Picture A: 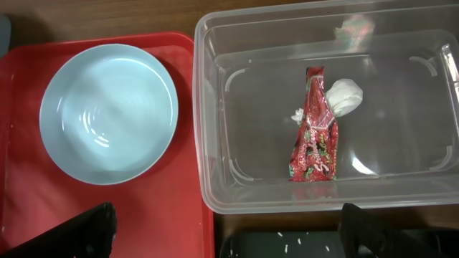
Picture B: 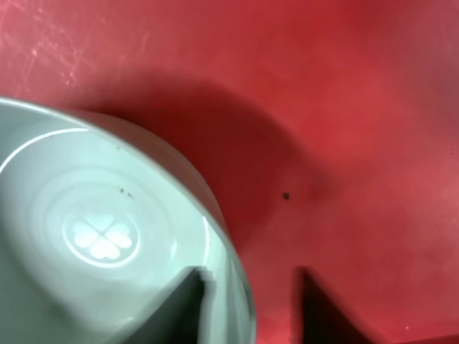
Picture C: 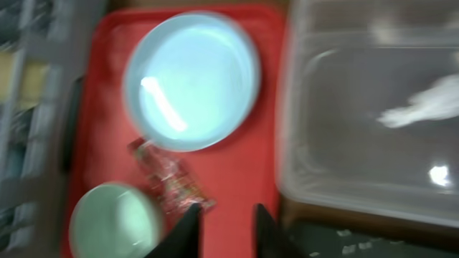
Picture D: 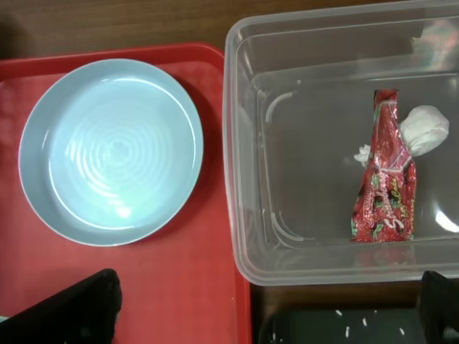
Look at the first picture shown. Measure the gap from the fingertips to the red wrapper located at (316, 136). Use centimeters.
20.0

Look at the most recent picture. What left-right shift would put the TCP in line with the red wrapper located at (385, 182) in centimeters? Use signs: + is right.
9.9

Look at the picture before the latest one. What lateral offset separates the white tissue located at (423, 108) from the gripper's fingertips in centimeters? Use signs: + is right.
21.7

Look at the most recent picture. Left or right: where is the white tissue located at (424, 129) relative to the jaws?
right

